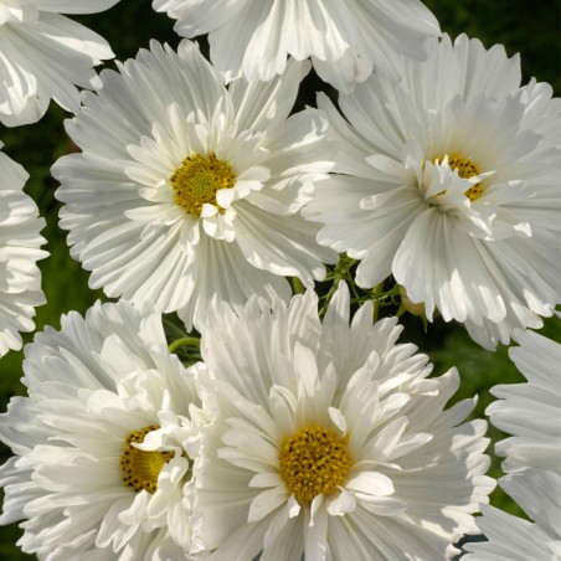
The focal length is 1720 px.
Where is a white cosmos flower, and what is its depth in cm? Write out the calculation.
Position in the image: (194, 184)
Edge pixels: (70, 134), (335, 253)
Size in pixels = √((335 - 70)² + (253 - 134)²) = 290 px
Real size ≈ 7.1 cm
Distance = focal length × real size / size in pixels = 1720 × 7.1 / 290 = 42.1 cm
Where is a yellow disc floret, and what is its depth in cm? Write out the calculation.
Position in the image: (314, 462)
Edge pixels: (296, 497), (332, 430)
Size in pixels = √((332 - 296)² + (497 - 430)²) = 76 px
Real size ≈ 1.8 cm
Distance = focal length × real size / size in pixels = 1720 × 1.8 / 76 = 40.7 cm
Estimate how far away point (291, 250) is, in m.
0.421
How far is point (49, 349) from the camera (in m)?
0.422
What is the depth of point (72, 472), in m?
0.413
